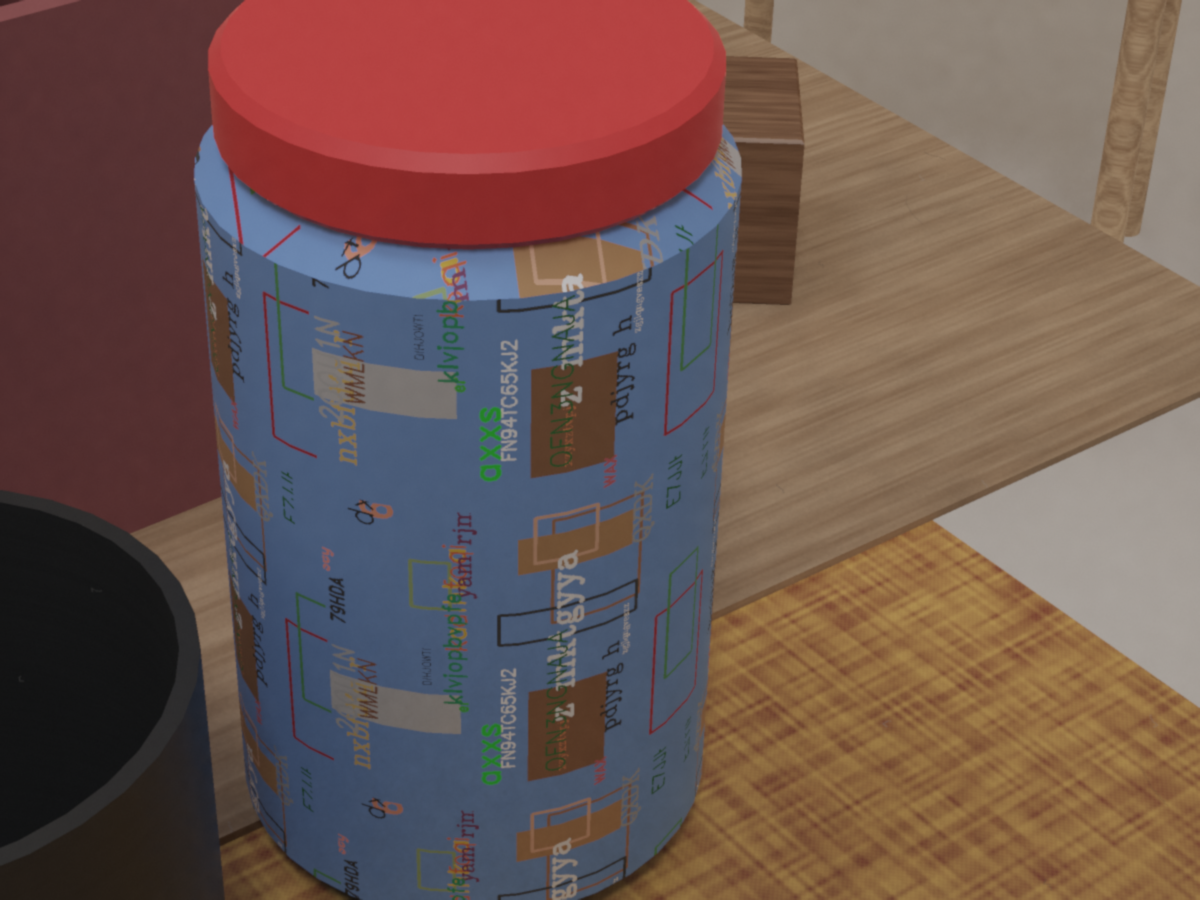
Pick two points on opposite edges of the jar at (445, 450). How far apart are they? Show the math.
True span: about 8.0 cm
Edge pixels: (218, 450), (722, 450)
Span in pixels = 722 - 218 = 504 px
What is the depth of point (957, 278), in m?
0.582
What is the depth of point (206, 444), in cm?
48.9
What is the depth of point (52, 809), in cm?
39.4
